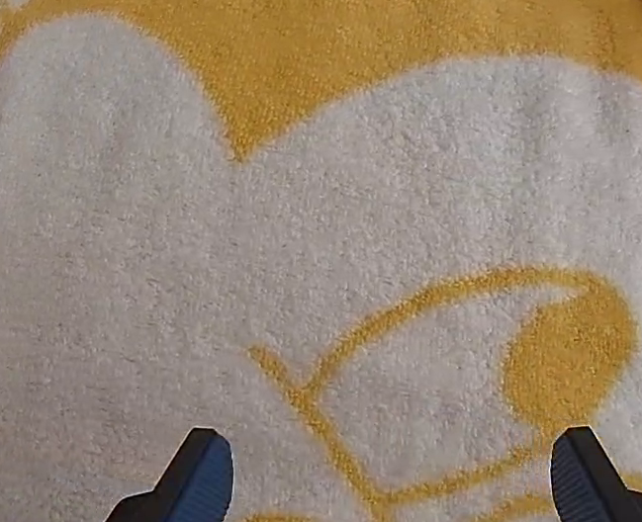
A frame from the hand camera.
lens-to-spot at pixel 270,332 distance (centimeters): 16.6
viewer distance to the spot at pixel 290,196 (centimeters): 17.5
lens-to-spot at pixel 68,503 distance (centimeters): 14.7
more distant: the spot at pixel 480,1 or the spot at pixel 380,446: spot at pixel 480,1
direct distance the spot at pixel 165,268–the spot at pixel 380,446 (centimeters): 7.7
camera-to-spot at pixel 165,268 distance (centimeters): 16.5
